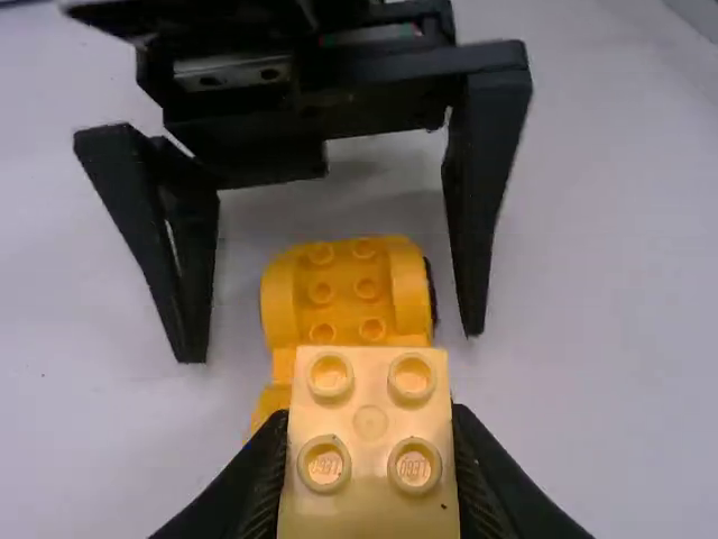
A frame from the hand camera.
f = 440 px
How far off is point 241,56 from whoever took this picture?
about 12.8 centimetres
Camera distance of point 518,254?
about 18.5 centimetres
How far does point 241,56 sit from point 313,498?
about 11.8 centimetres
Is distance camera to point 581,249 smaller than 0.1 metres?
no
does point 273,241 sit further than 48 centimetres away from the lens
no
